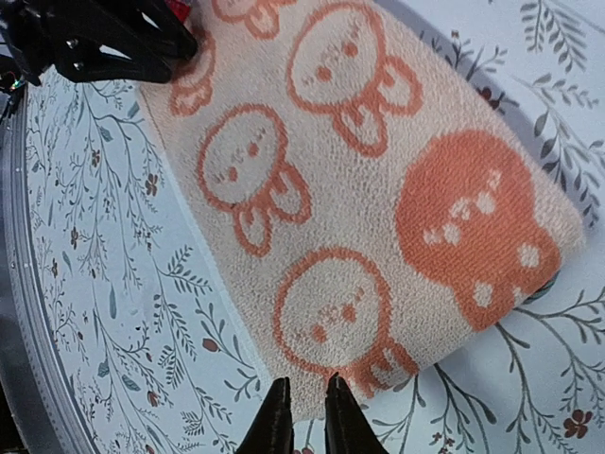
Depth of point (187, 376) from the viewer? 16.5 centimetres
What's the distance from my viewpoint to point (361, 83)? 11.5 centimetres
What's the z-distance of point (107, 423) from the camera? 21.3 centimetres
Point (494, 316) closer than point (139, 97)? yes
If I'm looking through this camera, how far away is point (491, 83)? 10.4 centimetres
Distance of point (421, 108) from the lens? 10.5 centimetres
